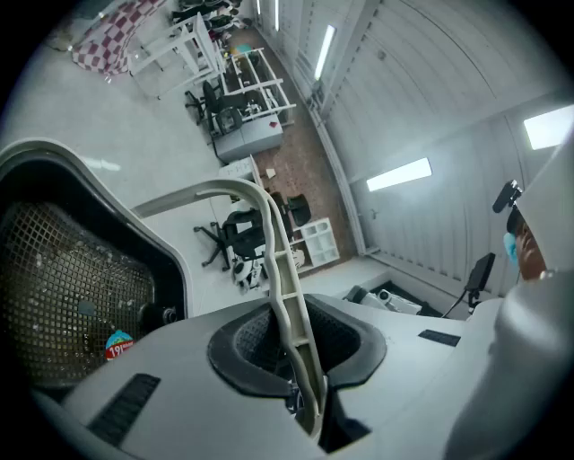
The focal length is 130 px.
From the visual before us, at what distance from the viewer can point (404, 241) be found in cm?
204.1

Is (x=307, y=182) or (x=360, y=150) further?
(x=307, y=182)

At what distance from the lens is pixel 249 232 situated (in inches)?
50.92

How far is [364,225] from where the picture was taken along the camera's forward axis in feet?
10.366

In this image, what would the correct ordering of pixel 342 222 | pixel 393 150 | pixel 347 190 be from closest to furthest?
pixel 393 150, pixel 347 190, pixel 342 222

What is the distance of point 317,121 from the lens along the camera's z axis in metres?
2.750

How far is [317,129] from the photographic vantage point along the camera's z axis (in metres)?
2.911

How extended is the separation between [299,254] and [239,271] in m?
1.543

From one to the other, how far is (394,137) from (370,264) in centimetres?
247.9

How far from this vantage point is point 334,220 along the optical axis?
10.736 feet

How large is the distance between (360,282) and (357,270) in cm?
45.9

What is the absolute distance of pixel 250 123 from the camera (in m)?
2.416

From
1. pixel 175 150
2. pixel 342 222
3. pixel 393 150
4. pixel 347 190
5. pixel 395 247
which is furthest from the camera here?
pixel 342 222

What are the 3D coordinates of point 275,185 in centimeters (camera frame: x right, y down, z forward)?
(-32.3, -104.9, 315.5)

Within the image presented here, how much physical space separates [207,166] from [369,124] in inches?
113.69

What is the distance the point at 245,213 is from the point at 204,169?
51.18 inches

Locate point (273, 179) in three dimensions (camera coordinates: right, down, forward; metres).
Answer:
(-0.388, -1.204, 3.138)

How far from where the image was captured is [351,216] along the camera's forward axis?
300.7cm

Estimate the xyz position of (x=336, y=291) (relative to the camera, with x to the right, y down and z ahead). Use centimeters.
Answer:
(89.1, 117.0, 234.0)

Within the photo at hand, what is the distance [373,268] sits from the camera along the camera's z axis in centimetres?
253.3

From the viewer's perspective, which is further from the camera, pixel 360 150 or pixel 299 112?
pixel 299 112

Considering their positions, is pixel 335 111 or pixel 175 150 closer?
pixel 175 150

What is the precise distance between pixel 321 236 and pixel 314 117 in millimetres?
2977
